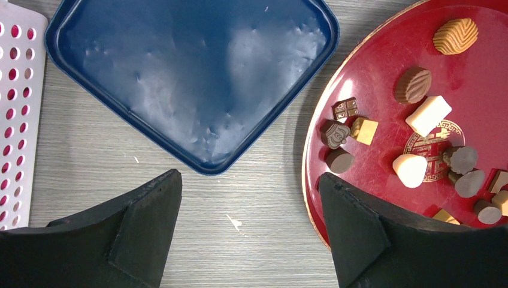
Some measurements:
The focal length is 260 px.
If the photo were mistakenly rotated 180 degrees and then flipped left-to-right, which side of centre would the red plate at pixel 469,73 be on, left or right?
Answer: right
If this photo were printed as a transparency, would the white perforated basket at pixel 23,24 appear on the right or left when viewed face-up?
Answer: left
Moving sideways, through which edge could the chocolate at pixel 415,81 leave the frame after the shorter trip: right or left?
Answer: right
